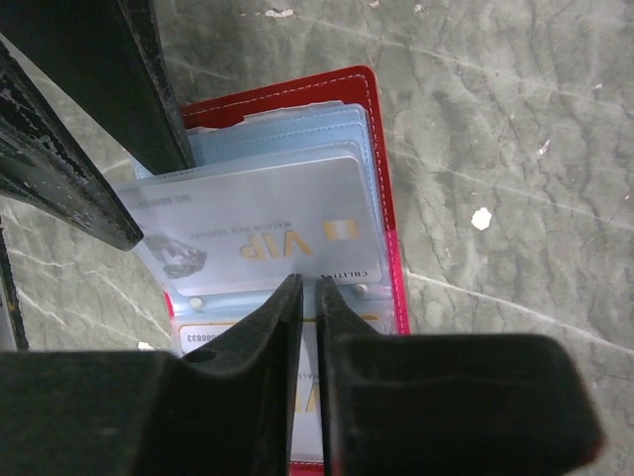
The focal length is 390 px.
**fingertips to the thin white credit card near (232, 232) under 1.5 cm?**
no

